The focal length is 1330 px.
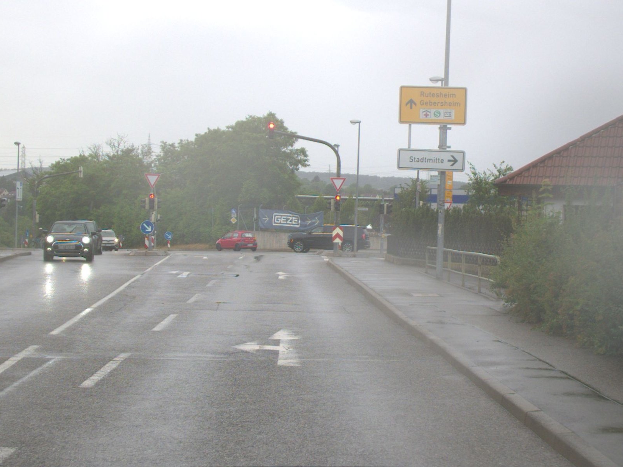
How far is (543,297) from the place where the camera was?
17817 mm

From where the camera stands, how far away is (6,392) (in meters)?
11.1

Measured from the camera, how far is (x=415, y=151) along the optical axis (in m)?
31.7

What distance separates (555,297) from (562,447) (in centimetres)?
809

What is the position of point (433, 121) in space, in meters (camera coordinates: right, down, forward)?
(2.89, -2.64, 31.67)

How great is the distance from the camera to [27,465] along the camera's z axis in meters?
7.90

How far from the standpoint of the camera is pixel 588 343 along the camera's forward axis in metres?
14.6

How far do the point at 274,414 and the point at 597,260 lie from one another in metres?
6.28

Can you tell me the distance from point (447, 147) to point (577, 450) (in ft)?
77.9

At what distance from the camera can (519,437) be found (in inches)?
364

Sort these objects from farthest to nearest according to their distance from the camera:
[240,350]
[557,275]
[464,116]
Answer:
1. [464,116]
2. [557,275]
3. [240,350]

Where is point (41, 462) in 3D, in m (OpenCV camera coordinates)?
(-1.62, 1.37, 7.99)

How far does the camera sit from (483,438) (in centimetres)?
916

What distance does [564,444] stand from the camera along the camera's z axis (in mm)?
8621

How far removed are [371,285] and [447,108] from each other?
18.4 ft

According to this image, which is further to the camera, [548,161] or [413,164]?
[548,161]

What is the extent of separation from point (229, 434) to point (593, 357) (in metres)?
5.63

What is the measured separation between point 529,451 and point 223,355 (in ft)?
19.1

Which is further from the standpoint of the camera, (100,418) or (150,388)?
(150,388)

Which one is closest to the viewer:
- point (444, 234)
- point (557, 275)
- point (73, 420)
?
point (73, 420)

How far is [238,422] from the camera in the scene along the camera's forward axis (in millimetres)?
9628

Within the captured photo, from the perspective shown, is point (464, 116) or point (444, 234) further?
point (444, 234)

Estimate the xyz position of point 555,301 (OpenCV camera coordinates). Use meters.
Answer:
(3.03, 0.85, 16.63)
